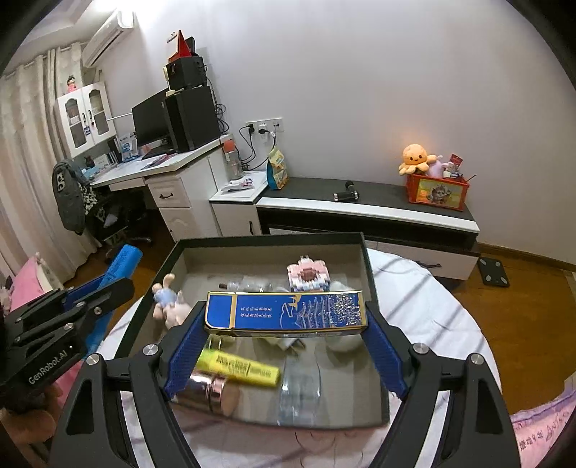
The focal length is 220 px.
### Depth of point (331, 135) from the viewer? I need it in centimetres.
112.1 cm

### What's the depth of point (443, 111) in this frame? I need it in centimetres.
77.5 cm

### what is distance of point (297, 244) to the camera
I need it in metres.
0.306 m

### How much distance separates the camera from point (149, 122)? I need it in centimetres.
122.9 cm

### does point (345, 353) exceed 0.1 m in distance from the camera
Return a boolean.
True

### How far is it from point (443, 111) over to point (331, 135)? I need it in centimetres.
67.4 cm

